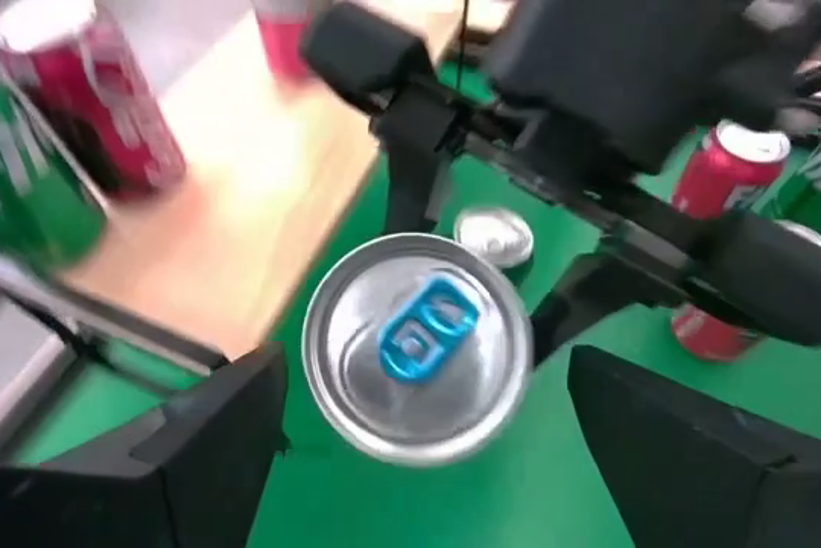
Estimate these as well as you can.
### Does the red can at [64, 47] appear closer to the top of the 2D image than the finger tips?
Yes.

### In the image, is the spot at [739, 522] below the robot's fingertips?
Yes.

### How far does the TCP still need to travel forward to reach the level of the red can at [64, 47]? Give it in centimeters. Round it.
Counting only the direction the gripper points, the red can at [64, 47] is ahead of the jaw tips by 18 centimeters.

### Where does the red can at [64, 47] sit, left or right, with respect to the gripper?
To bring the tool in line with the red can at [64, 47], nudge it left.

